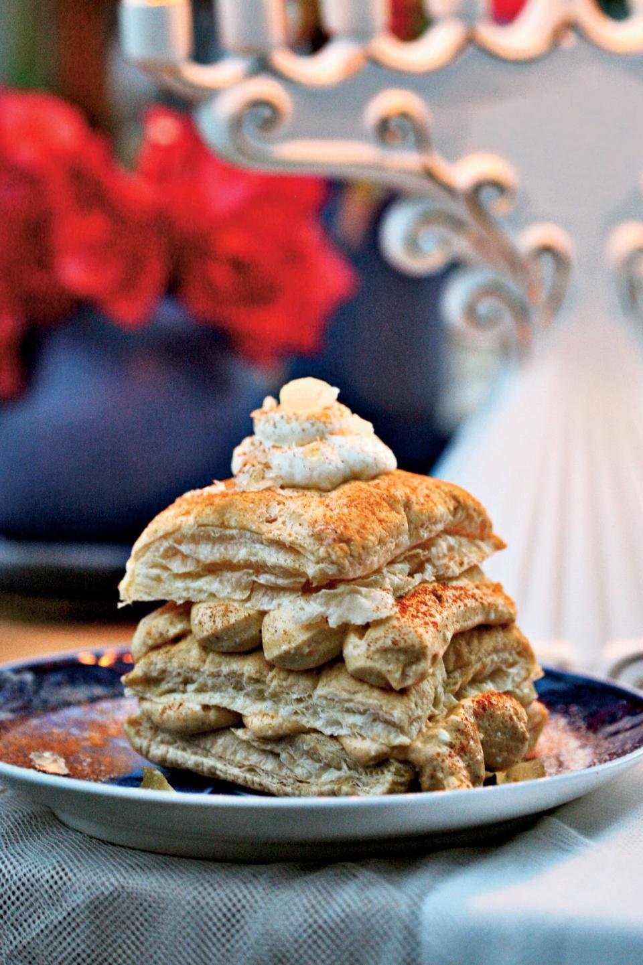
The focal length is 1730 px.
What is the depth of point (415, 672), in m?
0.367
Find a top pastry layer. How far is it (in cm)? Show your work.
Location: (297, 536)
Endpoints: (128, 560), (485, 511)
Span in pixels = sqrt((485 - 128)^2 + (560 - 511)^2) = 360 px
Physical span ≈ 8.1 cm
Distance = focal length * physical span / span in pixels = 1730 * 8.1 / 360 = 38.9 cm
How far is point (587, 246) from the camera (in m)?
0.555
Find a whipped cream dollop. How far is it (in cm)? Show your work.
Location: (309, 442)
Endpoints: (236, 448), (382, 442)
Span in pixels = sqrt((382 - 236)^2 + (448 - 442)^2) = 146 px
Physical span ≈ 3.4 cm
Distance = focal length * physical span / span in pixels = 1730 * 3.4 / 146 = 40.3 cm
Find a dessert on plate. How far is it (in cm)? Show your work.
Location: (325, 621)
Endpoints: (166, 509), (522, 757)
Span in pixels = sqrt((522 - 166)^2 + (757 - 509)^2) = 434 px
Physical span ≈ 9.7 cm
Distance = focal length * physical span / span in pixels = 1730 * 9.7 / 434 = 38.7 cm
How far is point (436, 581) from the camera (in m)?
0.403
